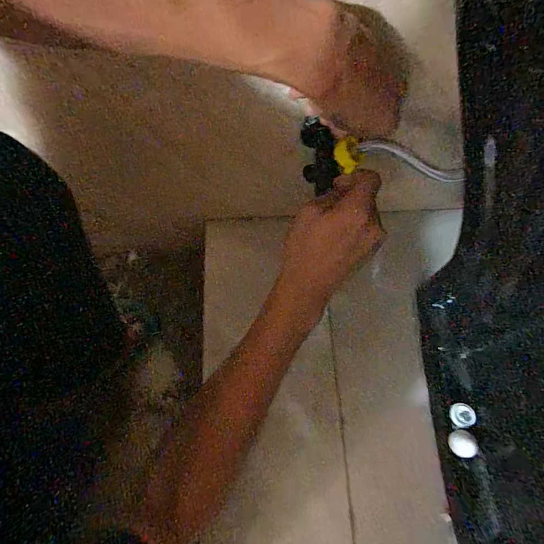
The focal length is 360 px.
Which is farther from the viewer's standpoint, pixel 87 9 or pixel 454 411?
pixel 454 411

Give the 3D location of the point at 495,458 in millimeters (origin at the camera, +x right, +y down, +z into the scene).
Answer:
(244, 205, 411)

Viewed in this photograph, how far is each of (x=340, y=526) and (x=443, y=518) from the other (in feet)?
0.373

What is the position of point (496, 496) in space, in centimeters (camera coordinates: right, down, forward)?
(24.0, 24.0, 40.1)

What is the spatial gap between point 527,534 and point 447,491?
0.075 m

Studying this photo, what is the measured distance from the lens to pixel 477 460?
420mm

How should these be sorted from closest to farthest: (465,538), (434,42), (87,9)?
(87,9) → (434,42) → (465,538)

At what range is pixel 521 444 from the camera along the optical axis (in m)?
0.405

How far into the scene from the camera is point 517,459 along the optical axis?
1.319ft

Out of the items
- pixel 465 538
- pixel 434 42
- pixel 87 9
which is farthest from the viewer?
pixel 465 538

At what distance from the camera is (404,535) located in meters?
0.410

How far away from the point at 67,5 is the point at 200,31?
65mm

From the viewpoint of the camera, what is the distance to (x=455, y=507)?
418 millimetres

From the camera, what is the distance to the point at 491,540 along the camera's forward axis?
0.399 meters

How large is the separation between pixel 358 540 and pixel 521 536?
163mm

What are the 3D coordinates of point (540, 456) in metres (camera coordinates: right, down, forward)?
(0.282, 0.194, 0.395)

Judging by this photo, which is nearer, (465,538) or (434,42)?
(434,42)

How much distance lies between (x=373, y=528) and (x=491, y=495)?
0.435 feet

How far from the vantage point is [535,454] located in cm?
39.7

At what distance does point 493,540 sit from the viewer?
398mm

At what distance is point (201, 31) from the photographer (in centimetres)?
19.6
